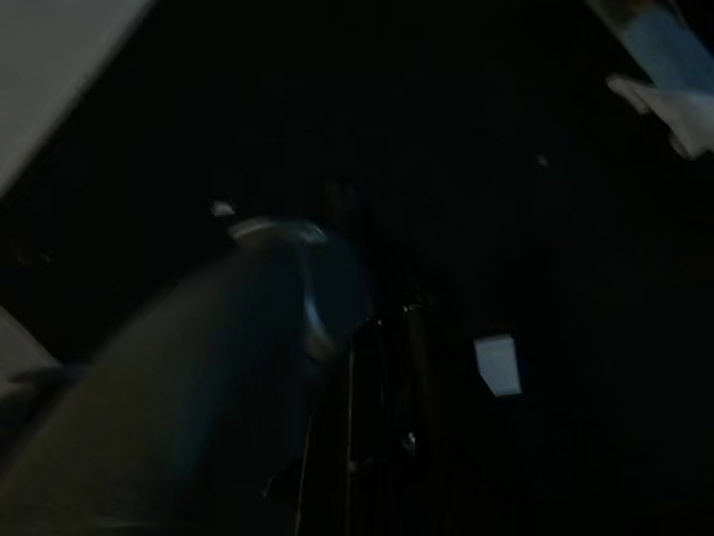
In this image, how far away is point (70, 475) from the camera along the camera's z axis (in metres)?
0.134

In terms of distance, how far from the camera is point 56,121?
69.1 cm

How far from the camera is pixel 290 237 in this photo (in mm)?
266

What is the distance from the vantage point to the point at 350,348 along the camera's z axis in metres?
0.097

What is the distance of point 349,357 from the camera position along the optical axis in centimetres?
9.1

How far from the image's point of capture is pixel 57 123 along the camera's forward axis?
0.694 meters
